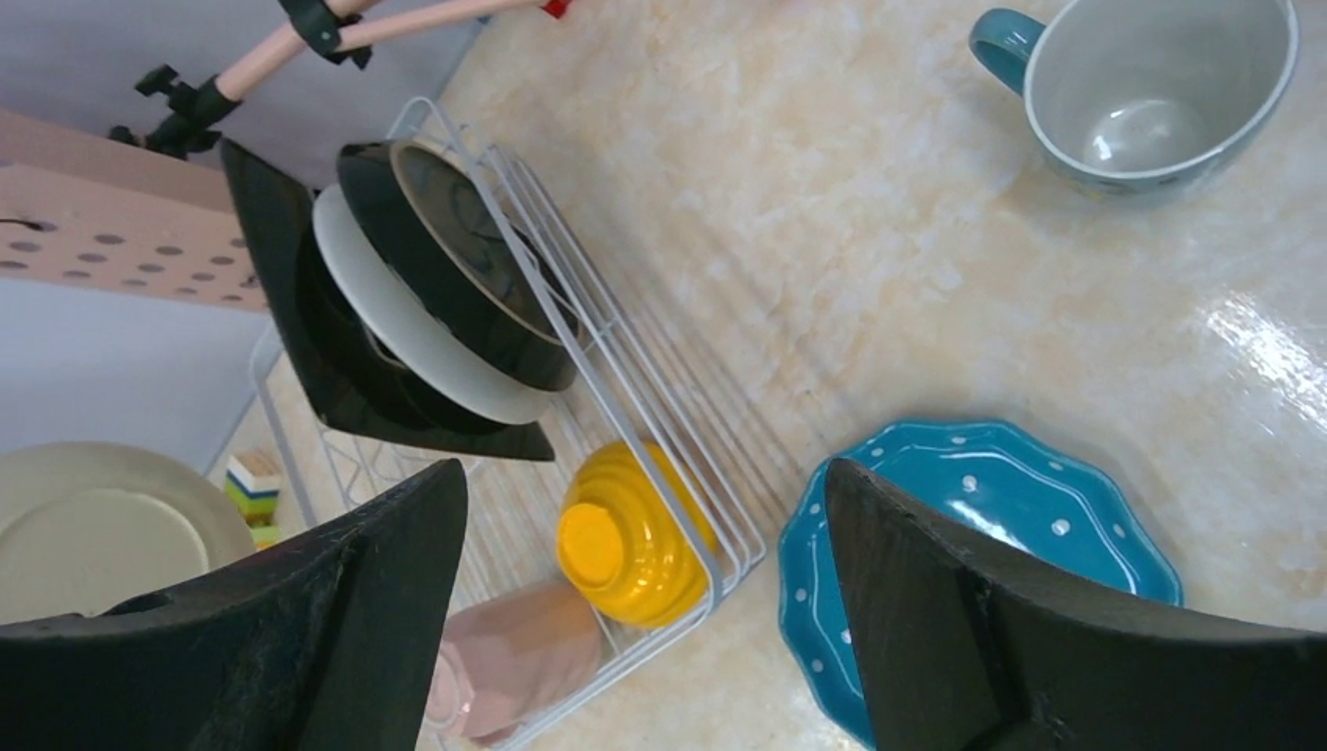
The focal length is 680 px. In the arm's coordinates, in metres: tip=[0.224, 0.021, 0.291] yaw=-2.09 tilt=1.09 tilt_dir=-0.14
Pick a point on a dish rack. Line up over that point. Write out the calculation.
Dish rack: pixel (637, 399)
Spot straight below the gripper: (941, 458)
Error right in the picture ≈ -0.201 m
Error up in the picture ≈ 0.039 m
Picture right, in the arm's axes = (cos(yaw), sin(yaw)) = (cos(-2.09), sin(-2.09)) = (-0.496, -0.868)
Picture up, in the arm's axes = (-sin(yaw), cos(yaw)) = (0.868, -0.496)
Move = error right × picture right + error up × picture up = -0.201 × (-0.496, -0.868) + 0.039 × (0.868, -0.496) = (0.134, 0.155) m
Target = tip + move = (0.224, 0.021) + (0.134, 0.155) = (0.358, 0.176) m
Distance to move = √(0.134² + 0.155²) = 0.205 m
Lined up before moving (within 0.02 m)? 0.205 ≥ 0.02, so no
